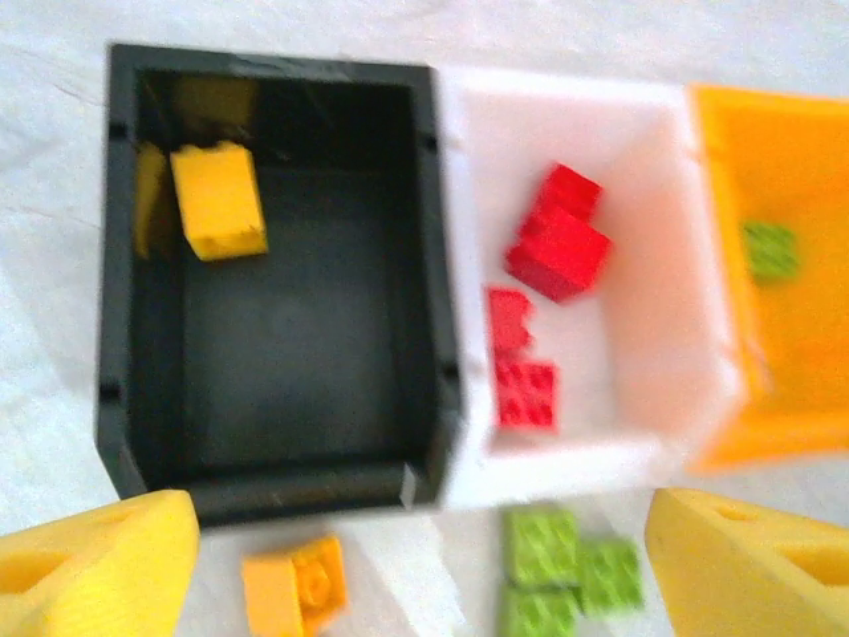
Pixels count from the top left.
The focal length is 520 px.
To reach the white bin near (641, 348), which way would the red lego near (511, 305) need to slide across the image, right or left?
right
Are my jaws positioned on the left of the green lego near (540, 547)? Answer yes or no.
yes
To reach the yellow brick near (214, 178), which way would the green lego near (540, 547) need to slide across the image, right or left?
left
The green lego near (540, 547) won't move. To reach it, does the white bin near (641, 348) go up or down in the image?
down
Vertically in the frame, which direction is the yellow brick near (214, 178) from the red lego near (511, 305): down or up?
up
